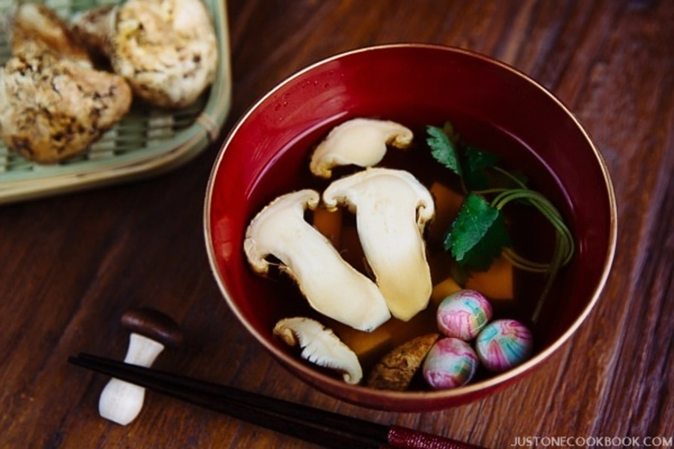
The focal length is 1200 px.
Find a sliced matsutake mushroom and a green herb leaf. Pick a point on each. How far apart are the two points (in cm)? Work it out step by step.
Sliced matsutake mushroom: at (390, 233), depth: about 35.8 cm
Green herb leaf: at (477, 234), depth: about 35.7 cm
Offset across the image: about 2.6 cm
Depth offset = 35.8 - 35.7 = 0.1 cm
Total distance = sqrt(offset across the image^2 + depth offset^2) = sqrt(2.6^2 + 0.1^2) = 2.6 cm
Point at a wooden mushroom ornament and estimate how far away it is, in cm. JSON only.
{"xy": [140, 355], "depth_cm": 37.6}
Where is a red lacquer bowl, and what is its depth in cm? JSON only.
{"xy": [413, 105], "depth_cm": 38.8}
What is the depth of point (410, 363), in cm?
34.4
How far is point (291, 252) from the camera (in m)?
0.357
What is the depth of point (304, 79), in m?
0.367
